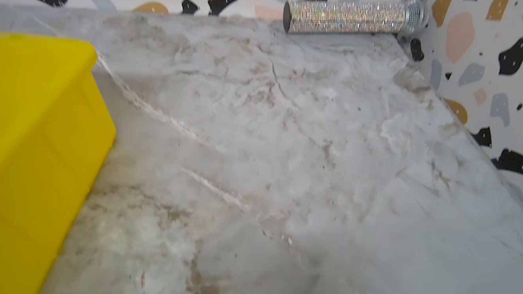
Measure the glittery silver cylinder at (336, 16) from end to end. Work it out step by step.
Physical size ≈ 22.4 cm
Endpoints: (283, 17), (426, 16)
Apparent size = √((426 − 283)² + (17 − 16)²) = 143 px
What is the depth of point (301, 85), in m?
0.32
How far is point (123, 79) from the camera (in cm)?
28.7
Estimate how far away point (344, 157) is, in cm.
25.1
